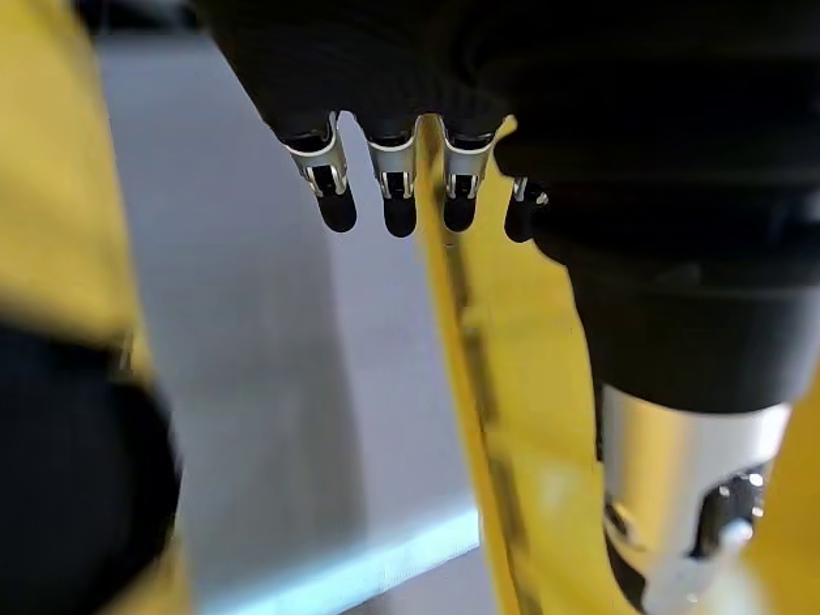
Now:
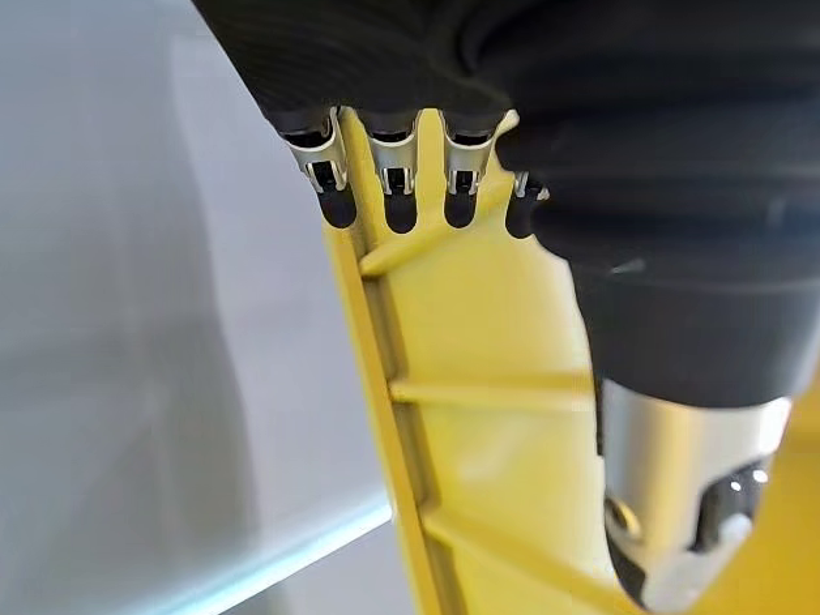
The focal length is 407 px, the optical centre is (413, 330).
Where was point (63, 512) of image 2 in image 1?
[226, 502]
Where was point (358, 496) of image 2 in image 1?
[451, 510]
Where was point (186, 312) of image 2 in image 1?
[315, 346]
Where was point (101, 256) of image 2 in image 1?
[254, 302]
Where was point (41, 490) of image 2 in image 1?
[212, 484]
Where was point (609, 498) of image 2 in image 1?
on the gripper
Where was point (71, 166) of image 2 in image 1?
[233, 230]
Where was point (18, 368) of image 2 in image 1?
[198, 391]
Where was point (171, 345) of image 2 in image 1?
[304, 373]
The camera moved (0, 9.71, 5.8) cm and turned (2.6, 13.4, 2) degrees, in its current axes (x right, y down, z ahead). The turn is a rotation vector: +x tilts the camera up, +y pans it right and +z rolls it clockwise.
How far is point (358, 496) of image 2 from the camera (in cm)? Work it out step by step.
Match in image 1: (451, 510)
Lens distortion: small
Corrected for the turn = (451, 510) rotated by (-2.6, -13.4, -2) degrees = (362, 534)
Disparity in y = 534 - 496 = 38 px
Pixels from centre = 534 - 330 = 204 px
Depth = (focal length * move down - pixels from centre * move ahead) / disparity = (407 * 9.71 - 204 * 5.8) / 38 = (3951.97 - 1183.2) / 38 = 2768.77 / 38 = 72.9 cm
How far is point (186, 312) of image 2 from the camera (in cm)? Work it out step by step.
Match in image 1: (315, 346)
Lens distortion: small
Corrected for the turn = (315, 346) rotated by (-2.6, -13.4, -2) degrees = (207, 372)
Disparity in y = 372 - 312 = 60 px
Pixels from centre = 372 - 330 = 42 px
Depth = (focal length * move down - pixels from centre * move ahead) / disparity = (407 * 9.71 - 42 * 5.8) / 60 = (3951.97 - 243.6) / 60 = 3708.37 / 60 = 61.8 cm
